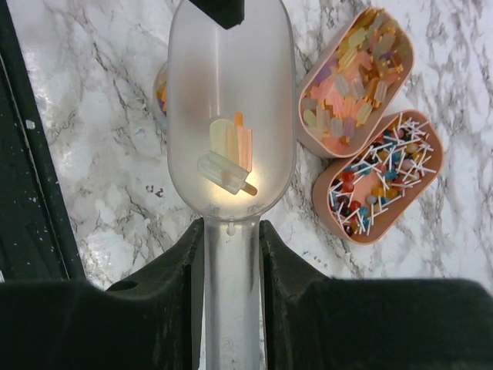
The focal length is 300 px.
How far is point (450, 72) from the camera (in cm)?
45.9
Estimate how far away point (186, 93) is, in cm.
15.1
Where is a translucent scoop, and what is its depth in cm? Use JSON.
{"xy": [225, 72], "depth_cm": 15.1}
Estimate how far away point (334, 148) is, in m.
0.372
